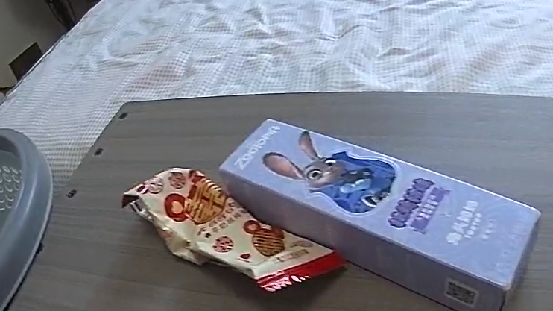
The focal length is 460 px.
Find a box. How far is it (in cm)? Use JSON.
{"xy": [448, 239], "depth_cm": 17.2}
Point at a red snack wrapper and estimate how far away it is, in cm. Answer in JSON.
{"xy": [195, 216], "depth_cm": 24.1}
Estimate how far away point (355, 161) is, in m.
0.212
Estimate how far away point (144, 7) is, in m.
0.793
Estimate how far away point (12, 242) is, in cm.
24.9
